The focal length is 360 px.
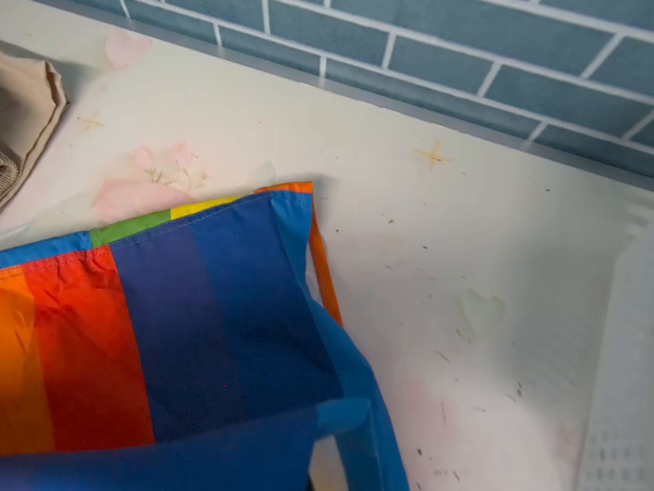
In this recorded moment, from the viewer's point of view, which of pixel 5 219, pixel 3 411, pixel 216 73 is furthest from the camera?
pixel 216 73

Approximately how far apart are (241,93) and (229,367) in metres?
0.252

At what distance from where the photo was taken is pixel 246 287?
0.886 ft

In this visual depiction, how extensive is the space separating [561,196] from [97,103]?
44.0 centimetres

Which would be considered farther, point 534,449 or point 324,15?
point 324,15

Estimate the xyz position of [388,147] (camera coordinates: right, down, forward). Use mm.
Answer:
(53, -83, 347)

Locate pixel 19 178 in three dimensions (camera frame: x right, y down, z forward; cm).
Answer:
(-27.8, -5.7, 29.0)

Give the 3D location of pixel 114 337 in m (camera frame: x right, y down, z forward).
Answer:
(-0.160, 0.065, 0.245)

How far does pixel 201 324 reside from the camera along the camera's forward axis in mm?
257

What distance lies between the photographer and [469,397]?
0.266m

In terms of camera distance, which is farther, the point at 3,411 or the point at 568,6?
the point at 568,6

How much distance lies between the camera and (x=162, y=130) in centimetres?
33.4

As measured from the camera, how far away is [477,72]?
0.344 m

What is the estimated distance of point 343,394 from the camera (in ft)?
0.824

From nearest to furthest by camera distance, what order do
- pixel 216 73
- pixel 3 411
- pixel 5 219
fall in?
pixel 3 411, pixel 5 219, pixel 216 73

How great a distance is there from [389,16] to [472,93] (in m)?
0.102

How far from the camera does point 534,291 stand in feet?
0.995

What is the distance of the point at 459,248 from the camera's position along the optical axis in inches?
12.29

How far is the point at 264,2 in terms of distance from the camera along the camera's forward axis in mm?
348

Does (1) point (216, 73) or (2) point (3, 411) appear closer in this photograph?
(2) point (3, 411)

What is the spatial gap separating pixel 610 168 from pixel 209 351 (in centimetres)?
37.8

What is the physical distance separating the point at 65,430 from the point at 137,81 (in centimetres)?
31.0

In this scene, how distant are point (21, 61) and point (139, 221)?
0.622 ft
